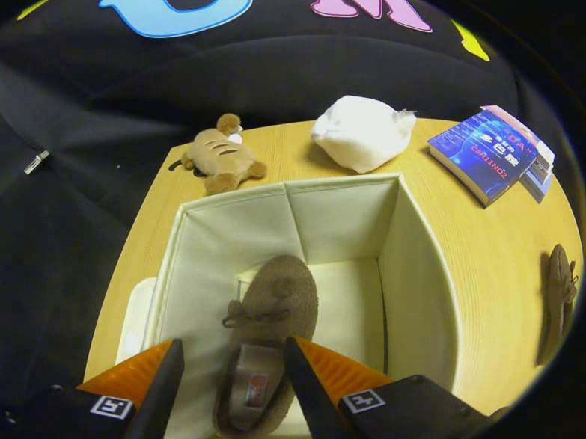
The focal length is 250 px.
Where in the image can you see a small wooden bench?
[497, 265]

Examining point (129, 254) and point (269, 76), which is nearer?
point (129, 254)

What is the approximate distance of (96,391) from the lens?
50 millimetres

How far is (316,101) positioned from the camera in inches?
22.57

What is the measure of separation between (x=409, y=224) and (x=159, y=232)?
1.456 feet

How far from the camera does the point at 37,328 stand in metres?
0.344

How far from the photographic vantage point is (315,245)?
26.9 centimetres

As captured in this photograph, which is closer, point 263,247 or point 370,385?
point 370,385

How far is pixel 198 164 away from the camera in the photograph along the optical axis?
1.558 feet

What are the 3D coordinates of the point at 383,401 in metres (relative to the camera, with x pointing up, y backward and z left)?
(-0.070, -0.060, -0.039)

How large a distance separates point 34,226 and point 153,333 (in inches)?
29.90

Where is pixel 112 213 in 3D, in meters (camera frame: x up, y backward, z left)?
(0.045, -0.749, 0.672)

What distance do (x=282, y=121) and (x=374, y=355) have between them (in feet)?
2.067

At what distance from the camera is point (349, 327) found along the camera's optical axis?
0.833ft

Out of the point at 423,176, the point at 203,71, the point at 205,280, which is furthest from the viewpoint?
the point at 203,71

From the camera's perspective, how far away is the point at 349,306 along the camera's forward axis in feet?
0.886

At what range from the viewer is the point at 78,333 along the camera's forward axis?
0.487 m

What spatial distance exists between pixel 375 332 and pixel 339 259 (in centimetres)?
11.1
